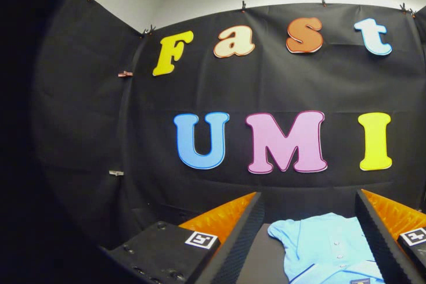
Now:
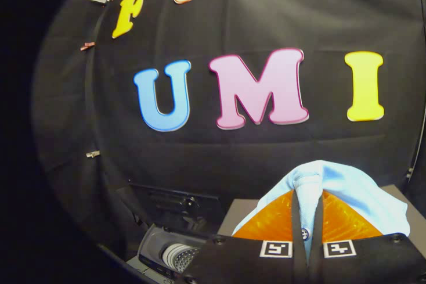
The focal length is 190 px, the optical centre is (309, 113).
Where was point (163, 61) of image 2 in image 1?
[204, 109]
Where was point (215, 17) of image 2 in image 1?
[250, 76]
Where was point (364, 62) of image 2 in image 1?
[374, 121]
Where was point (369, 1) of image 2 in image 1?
[379, 64]
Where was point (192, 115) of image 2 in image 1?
[226, 158]
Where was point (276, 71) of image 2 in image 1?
[301, 129]
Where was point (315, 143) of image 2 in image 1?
[332, 188]
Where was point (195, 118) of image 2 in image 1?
[228, 161]
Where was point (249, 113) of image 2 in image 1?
[277, 162]
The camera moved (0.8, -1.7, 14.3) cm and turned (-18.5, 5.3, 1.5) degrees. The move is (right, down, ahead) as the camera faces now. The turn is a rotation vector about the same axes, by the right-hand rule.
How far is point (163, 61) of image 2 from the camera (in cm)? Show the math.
In image 1: (204, 109)
Lens distortion: too large to triangulate
Depth by eye: about 59.5 cm
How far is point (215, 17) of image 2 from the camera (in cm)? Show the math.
In image 1: (250, 76)
Lens distortion: too large to triangulate
Depth by eye: about 60.1 cm
